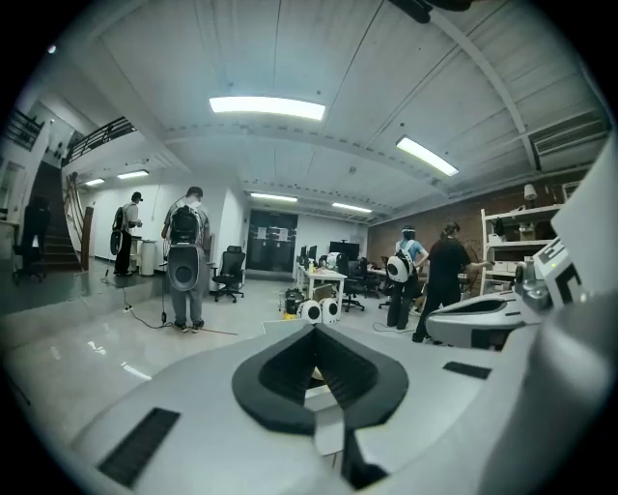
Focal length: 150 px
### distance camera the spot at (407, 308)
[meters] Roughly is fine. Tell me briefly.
1.9 meters from the camera.

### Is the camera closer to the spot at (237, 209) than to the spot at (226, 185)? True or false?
False.

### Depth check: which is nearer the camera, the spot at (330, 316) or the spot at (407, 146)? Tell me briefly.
Closer: the spot at (407, 146)

